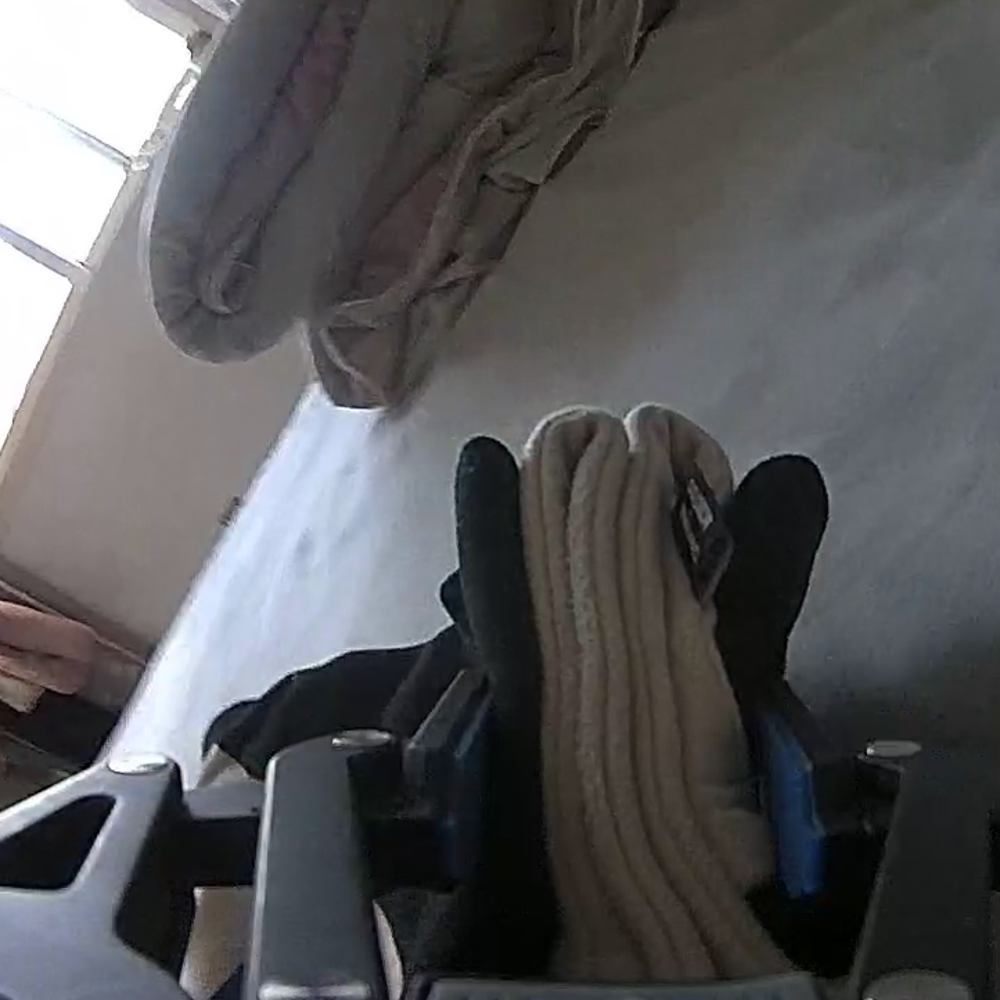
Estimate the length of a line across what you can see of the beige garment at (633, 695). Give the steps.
Real size ~ 2.2 cm
Edges: (542, 702), (729, 688)
Size in the image = sqrt((729 - 542)**2 + (702 - 688)**2) = 188 px
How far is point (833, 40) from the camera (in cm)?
36.0
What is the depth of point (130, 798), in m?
0.081
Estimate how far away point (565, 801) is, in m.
0.113
